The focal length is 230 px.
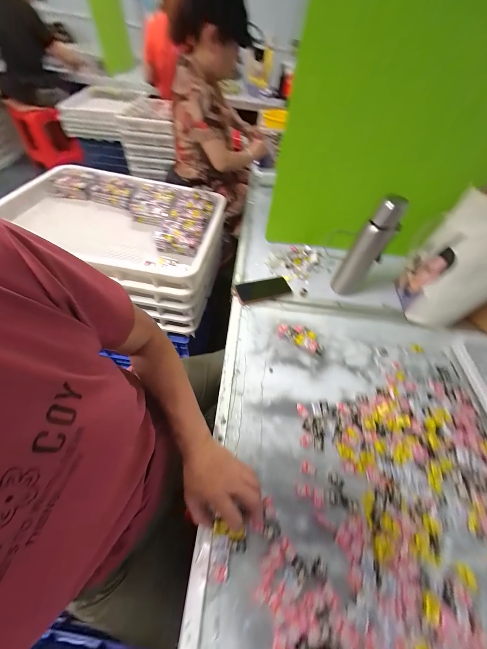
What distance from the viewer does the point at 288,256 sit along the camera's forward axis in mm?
775

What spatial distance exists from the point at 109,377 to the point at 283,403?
354 millimetres

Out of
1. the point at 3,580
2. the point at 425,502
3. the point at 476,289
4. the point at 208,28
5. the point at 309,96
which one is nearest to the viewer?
the point at 3,580

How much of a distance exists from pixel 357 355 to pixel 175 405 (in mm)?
460

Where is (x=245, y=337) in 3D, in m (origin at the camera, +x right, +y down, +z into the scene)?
(0.006, 0.033, 0.587)

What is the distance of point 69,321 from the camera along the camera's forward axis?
0.723 ft

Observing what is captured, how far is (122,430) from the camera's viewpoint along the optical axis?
0.258 m

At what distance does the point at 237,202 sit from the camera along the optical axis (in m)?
1.107

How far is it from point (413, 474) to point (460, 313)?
1.442 ft

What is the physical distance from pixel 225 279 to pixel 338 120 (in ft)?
4.201

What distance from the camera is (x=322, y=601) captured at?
12.90 inches

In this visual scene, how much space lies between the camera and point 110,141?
159.7cm

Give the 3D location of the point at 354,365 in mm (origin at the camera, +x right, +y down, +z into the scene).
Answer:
(278, 102, 567)

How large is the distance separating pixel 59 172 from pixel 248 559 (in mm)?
1183

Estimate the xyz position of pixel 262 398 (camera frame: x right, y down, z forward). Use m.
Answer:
(0.041, 0.163, 0.497)

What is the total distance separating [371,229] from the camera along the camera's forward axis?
0.539 metres

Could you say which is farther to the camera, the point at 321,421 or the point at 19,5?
the point at 19,5

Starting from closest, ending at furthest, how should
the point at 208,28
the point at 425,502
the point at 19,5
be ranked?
1. the point at 425,502
2. the point at 208,28
3. the point at 19,5

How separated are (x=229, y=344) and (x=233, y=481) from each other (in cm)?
29.1

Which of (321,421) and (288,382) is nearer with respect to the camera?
(321,421)

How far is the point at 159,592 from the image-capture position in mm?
379

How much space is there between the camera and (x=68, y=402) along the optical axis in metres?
0.205

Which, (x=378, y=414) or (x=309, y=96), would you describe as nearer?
(x=309, y=96)
